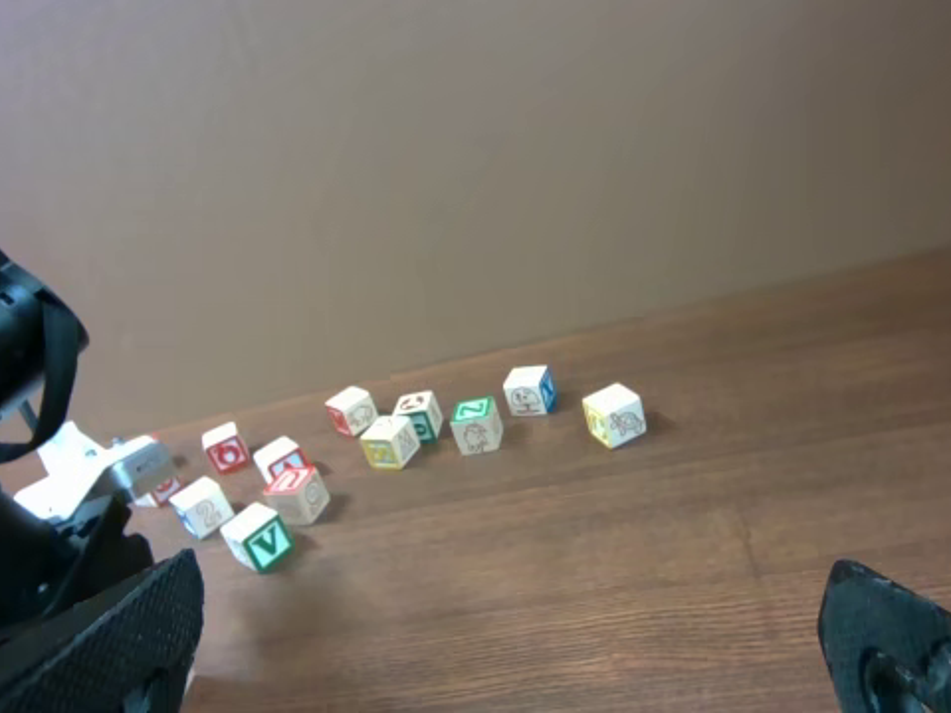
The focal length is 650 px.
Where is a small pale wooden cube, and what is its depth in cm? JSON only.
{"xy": [203, 506], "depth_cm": 47.5}
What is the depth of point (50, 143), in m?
0.57
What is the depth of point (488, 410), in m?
0.48
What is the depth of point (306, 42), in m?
0.53
